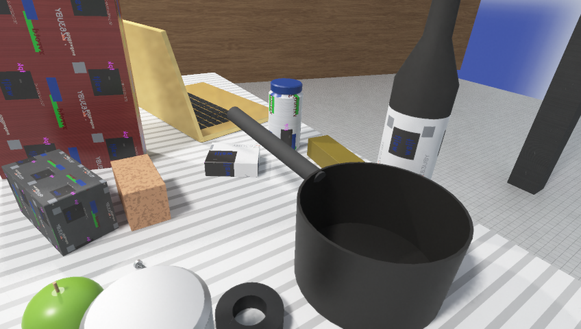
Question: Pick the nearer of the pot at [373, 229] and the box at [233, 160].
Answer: pot

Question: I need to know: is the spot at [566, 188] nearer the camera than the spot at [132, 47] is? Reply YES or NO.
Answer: NO

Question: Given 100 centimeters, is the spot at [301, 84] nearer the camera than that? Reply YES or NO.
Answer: YES

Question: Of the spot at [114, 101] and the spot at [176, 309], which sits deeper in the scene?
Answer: spot at [114, 101]

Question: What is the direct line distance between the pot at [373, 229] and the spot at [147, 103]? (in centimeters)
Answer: 57.4

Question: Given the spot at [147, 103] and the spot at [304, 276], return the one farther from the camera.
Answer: spot at [147, 103]

